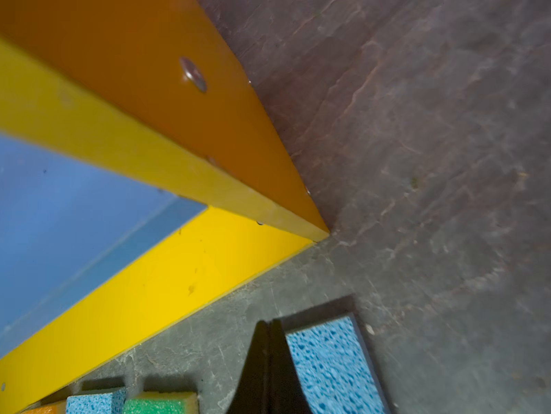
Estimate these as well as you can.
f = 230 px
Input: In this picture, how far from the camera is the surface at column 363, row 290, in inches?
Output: 6.5 in
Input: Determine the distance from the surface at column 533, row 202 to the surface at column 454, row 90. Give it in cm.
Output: 8.1 cm
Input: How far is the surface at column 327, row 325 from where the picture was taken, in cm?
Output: 15.4 cm
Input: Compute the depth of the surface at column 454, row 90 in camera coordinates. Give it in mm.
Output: 165 mm
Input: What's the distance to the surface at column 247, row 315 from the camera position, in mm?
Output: 194 mm
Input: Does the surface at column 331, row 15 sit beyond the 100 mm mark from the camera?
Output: yes
